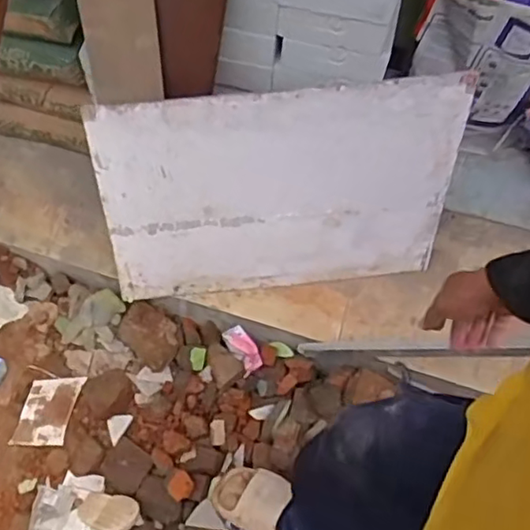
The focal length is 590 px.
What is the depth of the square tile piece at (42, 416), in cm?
141.2
